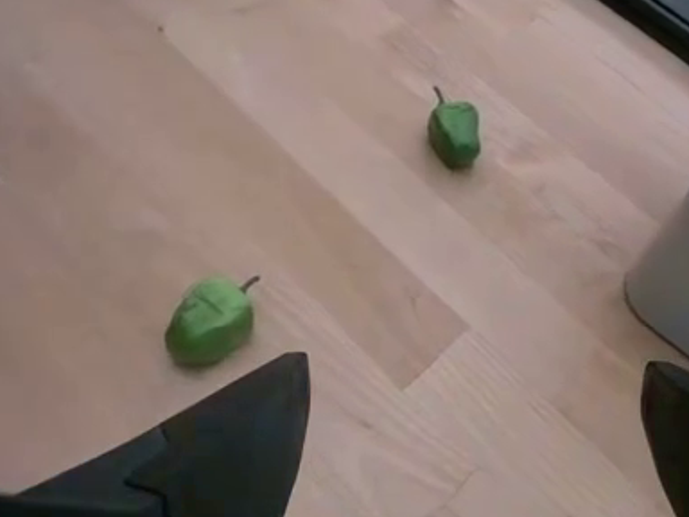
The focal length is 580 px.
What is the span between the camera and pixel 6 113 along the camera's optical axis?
0.32 metres

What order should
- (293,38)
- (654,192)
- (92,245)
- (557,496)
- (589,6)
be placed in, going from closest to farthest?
(557,496) → (92,245) → (654,192) → (293,38) → (589,6)

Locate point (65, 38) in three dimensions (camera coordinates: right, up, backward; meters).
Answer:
(-0.156, 0.124, -0.359)

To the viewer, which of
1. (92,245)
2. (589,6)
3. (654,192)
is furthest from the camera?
(589,6)

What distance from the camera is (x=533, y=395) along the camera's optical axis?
26.2 cm

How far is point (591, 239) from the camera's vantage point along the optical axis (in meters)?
0.32

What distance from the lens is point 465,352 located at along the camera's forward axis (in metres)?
0.27

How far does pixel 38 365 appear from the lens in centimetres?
25.4

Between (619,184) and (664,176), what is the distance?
0.04 meters

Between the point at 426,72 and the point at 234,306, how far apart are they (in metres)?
0.21

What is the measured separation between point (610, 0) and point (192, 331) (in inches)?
16.04

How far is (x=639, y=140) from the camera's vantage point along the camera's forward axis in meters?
0.36

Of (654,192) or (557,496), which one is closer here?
(557,496)

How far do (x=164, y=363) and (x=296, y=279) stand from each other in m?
0.07

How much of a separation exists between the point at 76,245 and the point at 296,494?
0.15 meters

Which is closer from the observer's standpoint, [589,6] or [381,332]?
[381,332]

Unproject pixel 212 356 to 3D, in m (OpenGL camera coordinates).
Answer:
(-0.054, -0.041, -0.252)

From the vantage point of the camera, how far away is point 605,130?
365 millimetres

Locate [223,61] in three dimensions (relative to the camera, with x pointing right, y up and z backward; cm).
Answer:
(-7.0, 11.6, -36.1)

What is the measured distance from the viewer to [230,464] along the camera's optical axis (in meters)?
0.07

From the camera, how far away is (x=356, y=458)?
0.24 meters

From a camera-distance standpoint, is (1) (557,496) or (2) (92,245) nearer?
(1) (557,496)

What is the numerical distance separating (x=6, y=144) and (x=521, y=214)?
267mm
